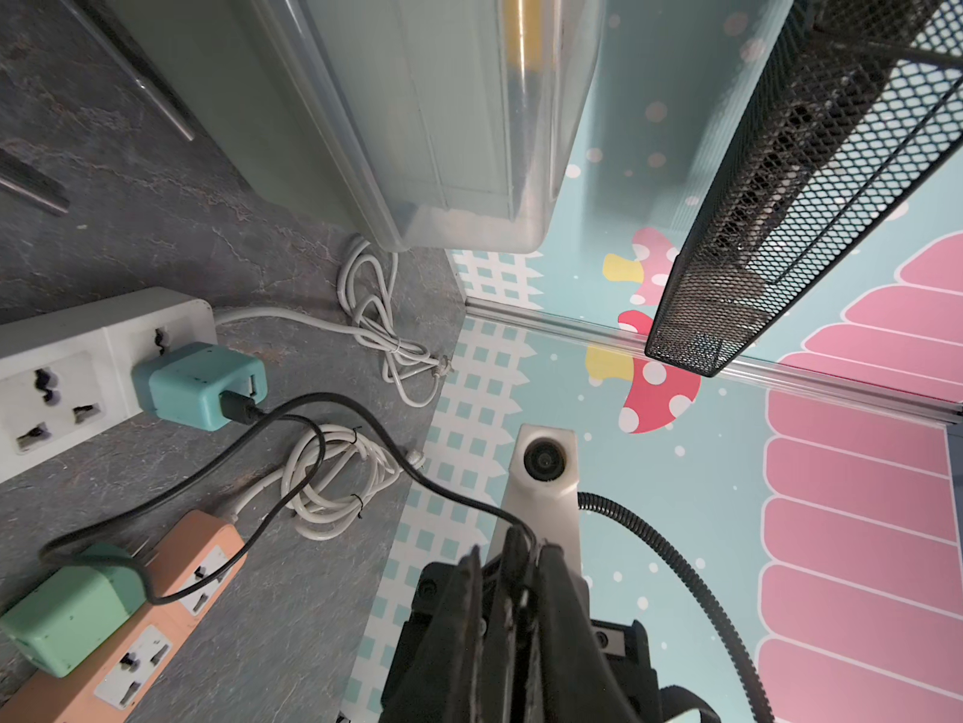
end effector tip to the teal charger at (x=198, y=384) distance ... 18.9cm
